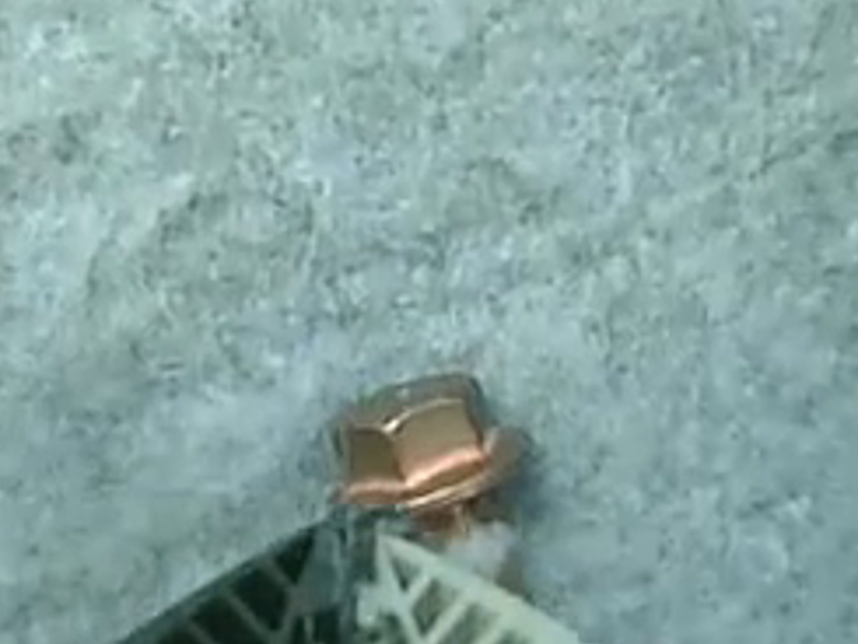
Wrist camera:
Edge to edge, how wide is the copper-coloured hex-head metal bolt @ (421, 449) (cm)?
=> 1.7
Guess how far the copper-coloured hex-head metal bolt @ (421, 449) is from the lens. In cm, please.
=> 14.4
